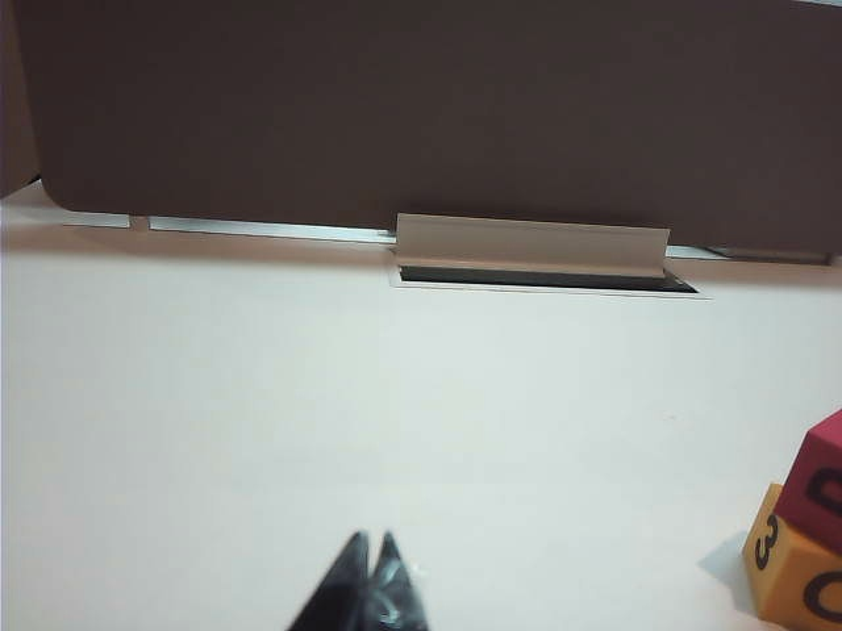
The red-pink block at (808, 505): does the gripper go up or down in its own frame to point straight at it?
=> Down.
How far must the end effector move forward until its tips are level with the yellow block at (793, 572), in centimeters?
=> Approximately 13 cm.
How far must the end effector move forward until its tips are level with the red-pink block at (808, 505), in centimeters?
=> Approximately 15 cm.
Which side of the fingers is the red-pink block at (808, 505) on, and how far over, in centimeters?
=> 19 cm right.
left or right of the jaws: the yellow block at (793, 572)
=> Right.
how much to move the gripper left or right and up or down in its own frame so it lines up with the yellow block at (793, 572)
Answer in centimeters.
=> 18 cm right / 17 cm down.
